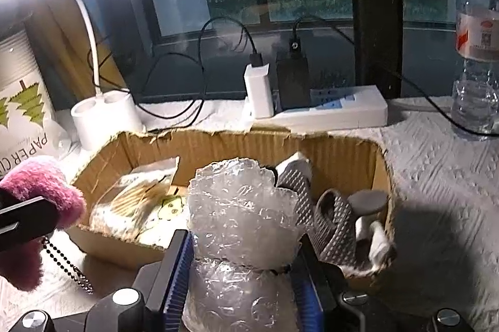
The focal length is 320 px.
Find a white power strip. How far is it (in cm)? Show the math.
Position in the image: (351, 106)
Endpoints: (241, 116), (387, 105)
Apparent size = sqrt((387 - 241)^2 + (116 - 105)^2) = 146 px
Physical size: about 18.7 cm
Depth = focal length * physical size / apparent size = 320 * 18.7 / 146 = 41.0 cm
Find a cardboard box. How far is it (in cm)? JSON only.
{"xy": [345, 164], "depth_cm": 25.8}
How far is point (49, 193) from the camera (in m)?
0.138
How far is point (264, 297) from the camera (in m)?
0.091
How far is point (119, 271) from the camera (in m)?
0.254
